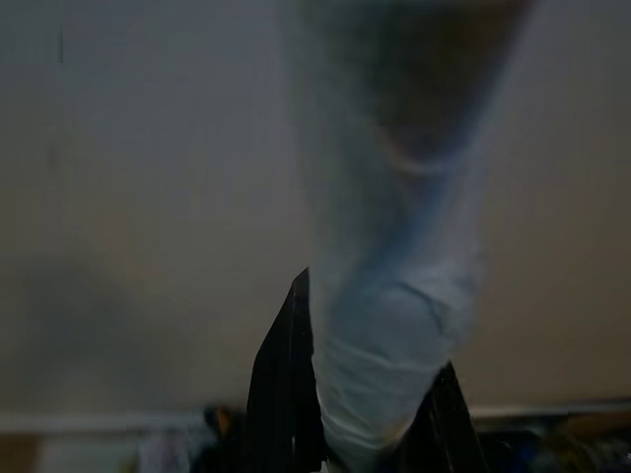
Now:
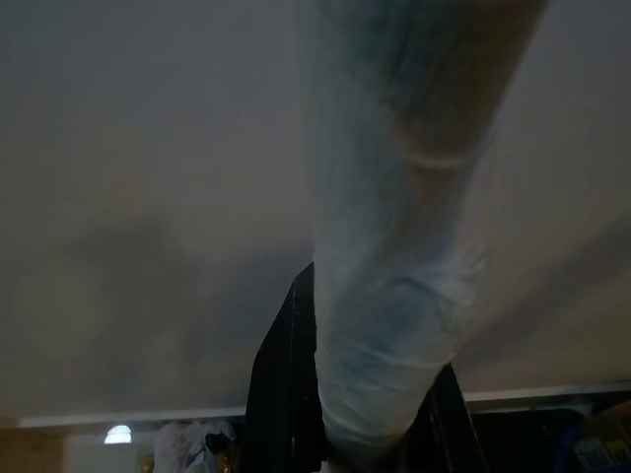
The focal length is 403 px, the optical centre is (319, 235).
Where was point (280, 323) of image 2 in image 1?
on the gripper
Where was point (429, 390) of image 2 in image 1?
on the gripper
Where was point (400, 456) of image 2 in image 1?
on the gripper
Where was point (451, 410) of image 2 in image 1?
on the gripper
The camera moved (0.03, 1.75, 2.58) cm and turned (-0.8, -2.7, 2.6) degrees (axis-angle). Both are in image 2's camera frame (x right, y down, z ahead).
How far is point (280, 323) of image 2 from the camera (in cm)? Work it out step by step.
In image 1: it moves with the camera, so can't triangulate
Estimated depth: about 8.1 cm
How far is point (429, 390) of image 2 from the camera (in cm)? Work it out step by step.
In image 1: it moves with the camera, so can't triangulate
Estimated depth: about 6.5 cm
